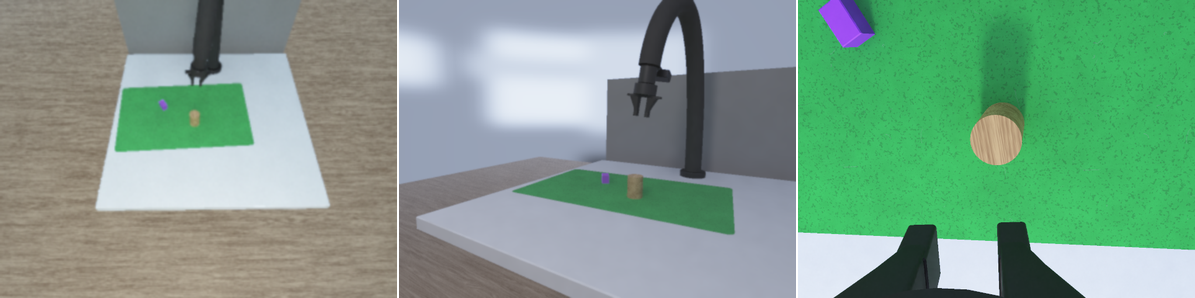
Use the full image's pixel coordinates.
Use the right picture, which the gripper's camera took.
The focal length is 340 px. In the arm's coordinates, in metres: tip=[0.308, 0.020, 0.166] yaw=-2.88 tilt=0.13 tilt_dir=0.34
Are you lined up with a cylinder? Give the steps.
Cylinder: at (998, 134)
Where the gripper would land: (1006, 133)
Error right in the picture ≈ -0.006 m
Error up in the picture ≈ 0.000 m
Picture right, in the arm's axes = (cos(yaw), sin(yaw)) = (cos(-2.88), sin(-2.88)) = (-0.966, -0.259)
Picture up, in the arm's axes = (-sin(yaw), cos(yaw)) = (0.259, -0.966)
Move = error right × picture right + error up × picture up = -0.006 × (-0.966, -0.259) + 0.000 × (0.259, -0.966) = (0.006, 0.002) m
Goal = tip + move = (0.308, 0.020) + (0.006, 0.002) = (0.314, 0.022) m
Distance to move = √(0.006² + 0.002²) = 0.006 m
Lined up (within 0.02 m)? 0.006 < 0.02, so yes
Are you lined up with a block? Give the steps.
Block: at (846, 22)
Where the gripper would land: (1006, 133)
Error right in the picture ≈ -0.136 m
Error up in the picture ≈ 0.090 m
Picture right, in the arm's axes = (cos(yaw), sin(yaw)) = (cos(-2.88), sin(-2.88)) = (-0.966, -0.259)
Picture up, in the arm's axes = (-sin(yaw), cos(yaw)) = (0.259, -0.966)
Move = error right × picture right + error up × picture up = -0.136 × (-0.966, -0.259) + 0.090 × (0.259, -0.966) = (0.155, -0.052) m
Goal = tip + move = (0.308, 0.020) + (0.155, -0.052) = (0.463, -0.032) m
Distance to move = √(0.155² + (-0.052)²) = 0.163 m
Lined up (within 0.02 m)? 0.163 ≥ 0.02, so no
